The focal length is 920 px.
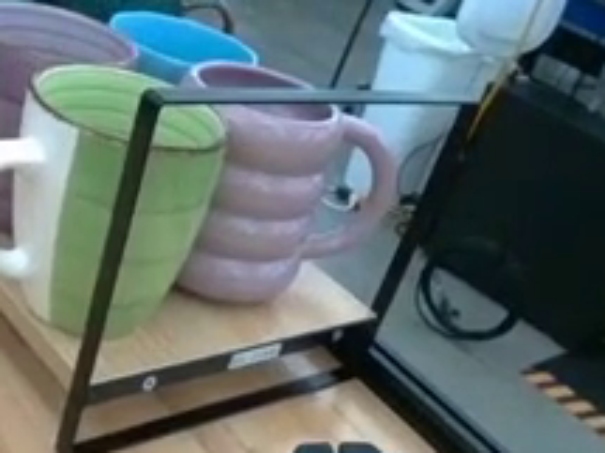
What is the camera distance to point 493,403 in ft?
7.260

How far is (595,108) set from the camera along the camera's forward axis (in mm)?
3130

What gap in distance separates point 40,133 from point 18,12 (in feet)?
0.399

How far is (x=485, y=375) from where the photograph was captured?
2.325m

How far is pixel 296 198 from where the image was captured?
44.4 centimetres

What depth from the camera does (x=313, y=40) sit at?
4.021 metres

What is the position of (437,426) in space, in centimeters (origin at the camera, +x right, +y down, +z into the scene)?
(7.6, 11.4, 51.0)

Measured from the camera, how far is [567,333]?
2.653m

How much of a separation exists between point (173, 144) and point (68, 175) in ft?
0.146

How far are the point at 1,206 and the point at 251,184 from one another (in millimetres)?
115

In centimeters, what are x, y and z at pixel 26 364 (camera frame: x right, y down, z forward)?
(-14.2, 7.1, 45.7)

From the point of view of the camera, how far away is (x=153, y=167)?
1.158ft

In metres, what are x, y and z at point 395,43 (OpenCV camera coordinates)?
(0.271, -0.535, 2.784)

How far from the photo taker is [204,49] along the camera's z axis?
536 millimetres

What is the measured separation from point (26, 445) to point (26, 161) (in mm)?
134

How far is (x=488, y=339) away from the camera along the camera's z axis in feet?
8.192
